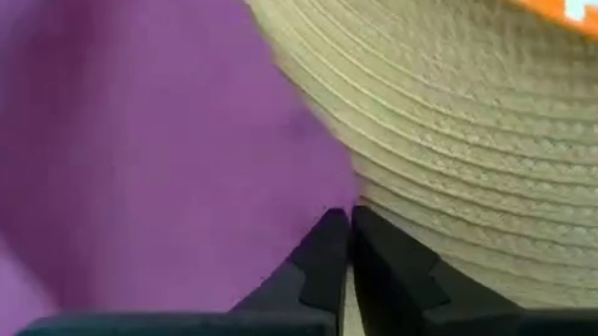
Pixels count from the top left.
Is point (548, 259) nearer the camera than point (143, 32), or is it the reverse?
Point (548, 259) sits closer.
